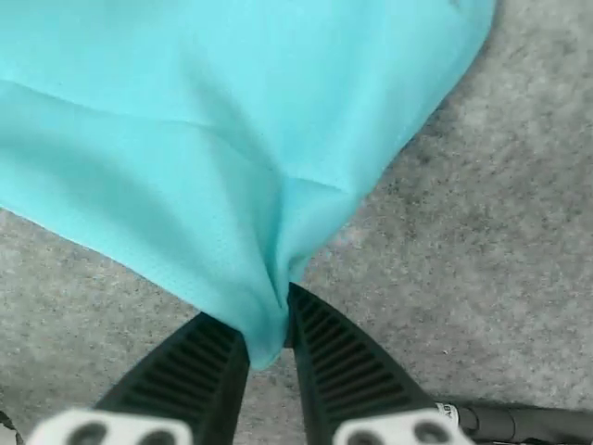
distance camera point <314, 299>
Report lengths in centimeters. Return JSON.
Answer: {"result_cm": 12.2}
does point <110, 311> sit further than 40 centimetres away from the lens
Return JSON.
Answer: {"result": false}
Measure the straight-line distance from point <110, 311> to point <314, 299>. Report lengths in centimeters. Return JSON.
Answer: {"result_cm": 12.8}
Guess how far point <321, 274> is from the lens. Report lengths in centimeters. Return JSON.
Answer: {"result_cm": 19.2}
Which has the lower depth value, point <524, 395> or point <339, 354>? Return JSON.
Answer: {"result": "point <339, 354>"}
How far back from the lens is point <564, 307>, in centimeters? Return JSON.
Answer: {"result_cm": 19.6}
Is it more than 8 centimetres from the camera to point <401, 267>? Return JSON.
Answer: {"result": true}
